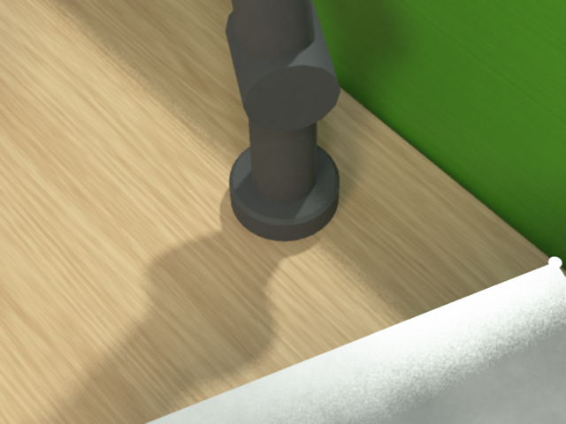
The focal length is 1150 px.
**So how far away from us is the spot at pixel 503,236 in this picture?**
The depth is 109.9 cm.

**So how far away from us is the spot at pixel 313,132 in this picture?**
About 102.2 cm.

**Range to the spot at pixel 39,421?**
Close to 99.5 cm.

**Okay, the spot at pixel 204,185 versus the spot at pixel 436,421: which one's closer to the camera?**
I'd say the spot at pixel 436,421.

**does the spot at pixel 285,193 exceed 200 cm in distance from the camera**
No

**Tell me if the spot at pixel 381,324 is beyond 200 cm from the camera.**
No

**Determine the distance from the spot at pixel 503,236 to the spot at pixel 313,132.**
Around 22.0 cm.

